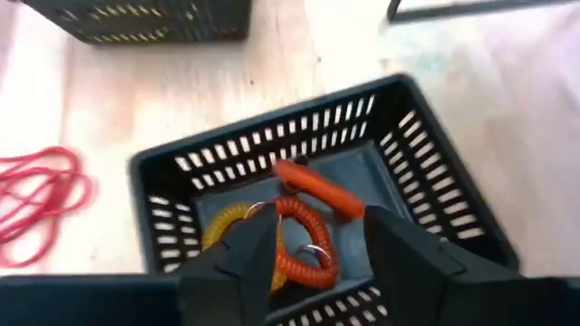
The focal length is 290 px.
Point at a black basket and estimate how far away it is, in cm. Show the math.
Location: (103, 22)
Edges: (53, 22), (248, 22)
Apparent span = 248 - 53 = 195 px
True span: about 13.1 cm
Distance = focal length * true span / apparent span = 290 * 13.1 / 195 = 19.5 cm
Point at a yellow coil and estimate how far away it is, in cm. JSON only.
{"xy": [232, 214], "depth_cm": 17.3}
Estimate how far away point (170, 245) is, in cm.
14.2
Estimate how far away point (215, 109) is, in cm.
21.2
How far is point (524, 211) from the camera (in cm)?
19.2
